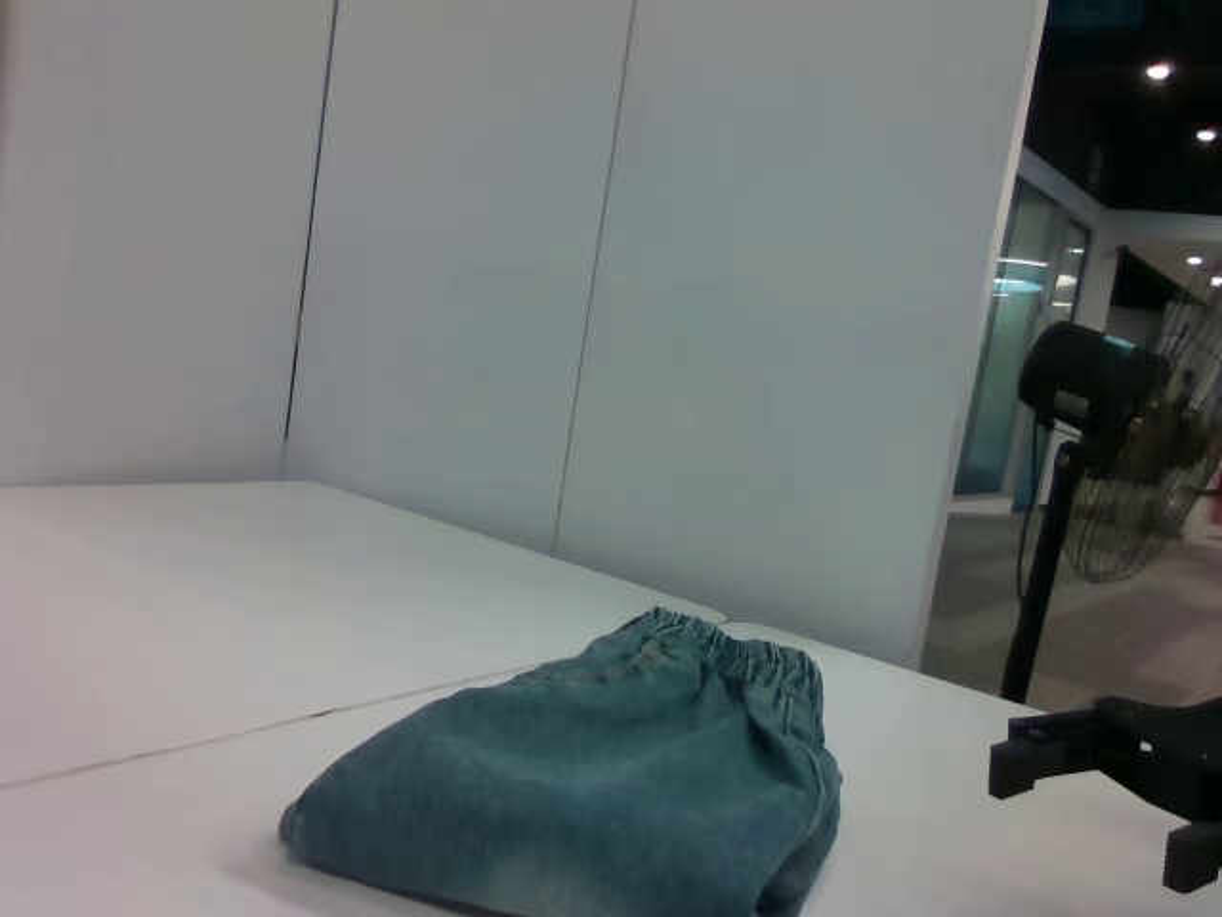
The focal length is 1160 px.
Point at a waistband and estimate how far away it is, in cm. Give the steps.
Position in the image: (760, 663)
Endpoints: (635, 621), (819, 682)
Size in the image = √((819 − 635)² + (682 − 621)²) = 194 px
Physical size ≈ 10.6 cm
Distance = focal length × physical size ÷ size in the image = 1160 × 10.6 ÷ 194 = 63.4 cm
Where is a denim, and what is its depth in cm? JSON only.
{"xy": [652, 774], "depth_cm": 50.9}
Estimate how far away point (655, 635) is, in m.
0.638
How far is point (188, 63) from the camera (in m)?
1.189
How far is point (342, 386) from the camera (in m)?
1.387
